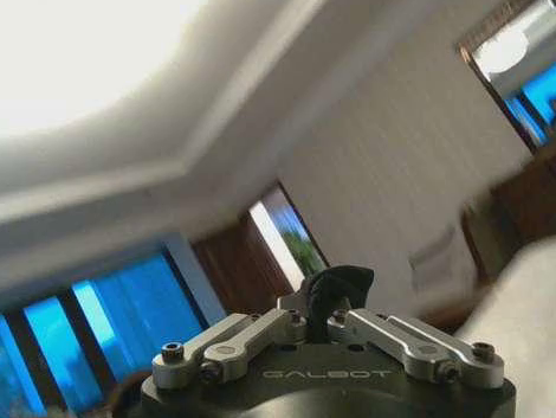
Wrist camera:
The point at column 39, row 249 — depth? Answer: 14.0 ft.
In terms of depth, which comes first from the camera: the point at column 555, row 89 or the point at column 43, row 303? Answer: The point at column 555, row 89.
Identify the one closer to the camera: the point at column 450, row 289 or the point at column 536, row 355. Answer: The point at column 536, row 355.
How distant is the point at column 43, row 303 from the point at column 536, row 355? Answer: 16.8 ft.
